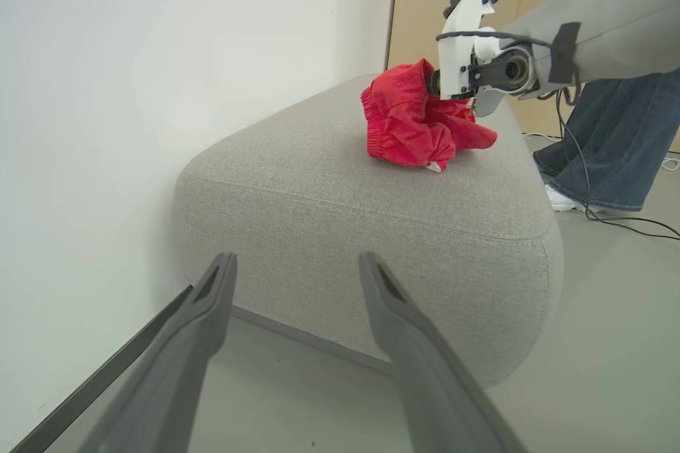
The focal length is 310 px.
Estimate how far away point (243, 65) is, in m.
0.644
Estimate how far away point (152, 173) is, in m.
0.513
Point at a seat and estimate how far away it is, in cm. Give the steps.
Pixel: (342, 207)
Opposite edges: (178, 178), (563, 259)
Span in pixels = sqrt((563 - 178)**2 + (259 - 178)**2) = 393 px
Actual span ~ 52.2 cm
Distance = focal length * actual span / span in pixels = 310 * 52.2 / 393 = 41.2 cm
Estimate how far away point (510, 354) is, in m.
0.357
